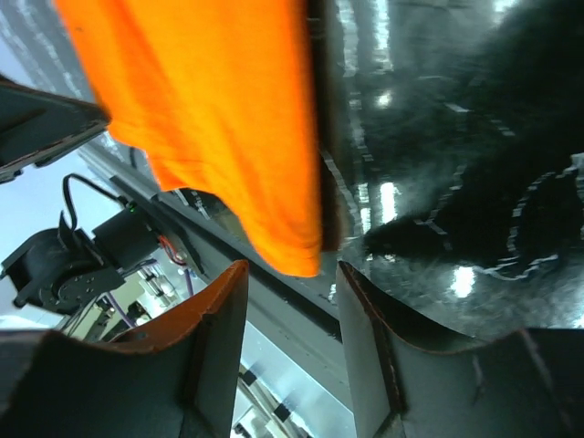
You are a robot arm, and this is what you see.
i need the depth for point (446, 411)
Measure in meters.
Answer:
Approximately 0.051 m.
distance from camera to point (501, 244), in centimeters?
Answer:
Depth: 9.3 cm.
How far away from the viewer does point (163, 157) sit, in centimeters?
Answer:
I'd estimate 21.3 cm.
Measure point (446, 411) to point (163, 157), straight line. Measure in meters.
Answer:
It's about 0.202 m.
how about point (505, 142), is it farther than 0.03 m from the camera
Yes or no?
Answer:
yes
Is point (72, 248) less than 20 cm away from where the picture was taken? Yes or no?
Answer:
no
